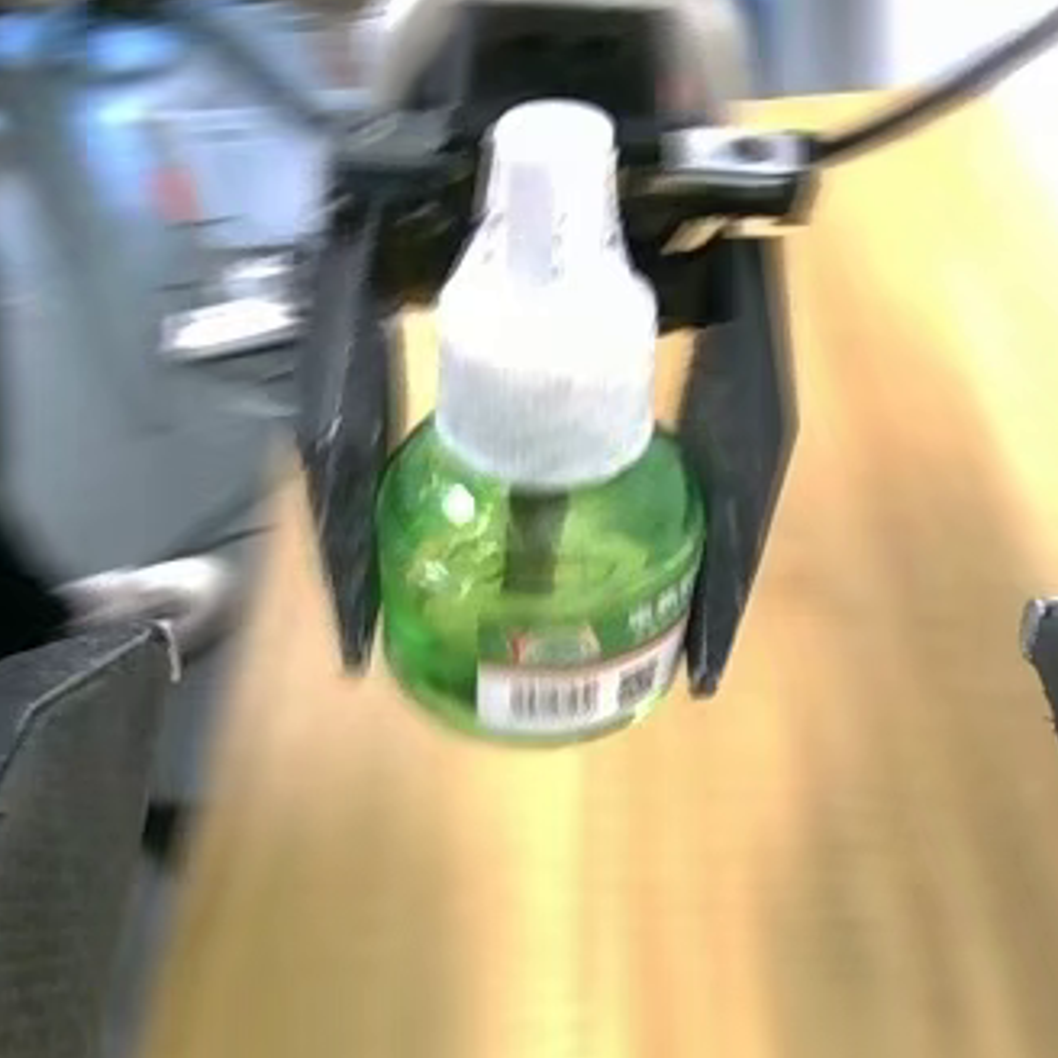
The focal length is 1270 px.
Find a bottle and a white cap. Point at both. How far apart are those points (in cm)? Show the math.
Bottle: at (540, 514), depth ≈ 14.7 cm
White cap: at (546, 314), depth ≈ 13.4 cm
Gap across the image ≈ 2.1 cm
Depth gap = 14.7 - 13.4 = 1.3 cm
Distance = sqrt(gap across the image^2 + depth gap^2) = sqrt(2.1^2 + 1.3^2) = 2.5 cm
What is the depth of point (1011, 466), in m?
0.400
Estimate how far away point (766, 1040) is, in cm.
28.3
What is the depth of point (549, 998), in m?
0.297
